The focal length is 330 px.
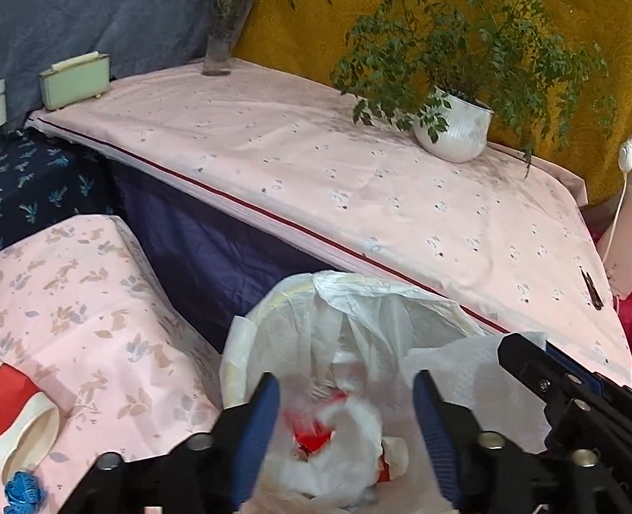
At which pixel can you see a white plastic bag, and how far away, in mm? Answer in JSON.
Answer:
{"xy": [376, 298], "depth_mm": 338}

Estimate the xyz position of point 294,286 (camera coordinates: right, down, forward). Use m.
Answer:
(-0.020, 0.028, 0.306)

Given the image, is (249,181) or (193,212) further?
(193,212)

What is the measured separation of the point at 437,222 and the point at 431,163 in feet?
0.742

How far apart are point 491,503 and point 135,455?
23.1cm

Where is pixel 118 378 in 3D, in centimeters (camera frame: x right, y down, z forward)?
(-16.2, 9.2, 21.8)

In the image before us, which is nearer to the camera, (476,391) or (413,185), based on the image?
(476,391)

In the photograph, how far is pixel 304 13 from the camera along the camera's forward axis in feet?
2.682

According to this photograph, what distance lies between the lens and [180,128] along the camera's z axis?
1.715ft

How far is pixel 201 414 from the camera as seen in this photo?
21.3 cm

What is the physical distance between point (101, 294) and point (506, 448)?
33.5 cm

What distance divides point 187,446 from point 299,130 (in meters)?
0.581

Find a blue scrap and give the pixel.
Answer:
(23,498)

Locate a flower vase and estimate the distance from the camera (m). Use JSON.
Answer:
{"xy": [223, 36], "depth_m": 0.851}

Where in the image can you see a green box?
(74, 81)

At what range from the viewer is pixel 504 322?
30.2 centimetres

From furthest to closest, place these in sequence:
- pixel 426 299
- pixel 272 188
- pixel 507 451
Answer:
pixel 272 188
pixel 426 299
pixel 507 451

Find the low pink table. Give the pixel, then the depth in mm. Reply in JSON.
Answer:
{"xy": [92, 287], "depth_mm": 277}

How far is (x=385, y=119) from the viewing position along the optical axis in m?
0.746

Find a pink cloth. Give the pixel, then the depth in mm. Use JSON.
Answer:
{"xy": [344, 169], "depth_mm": 484}

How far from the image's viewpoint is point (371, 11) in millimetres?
722

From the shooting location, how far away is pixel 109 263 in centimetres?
30.9

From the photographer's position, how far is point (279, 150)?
0.495 metres
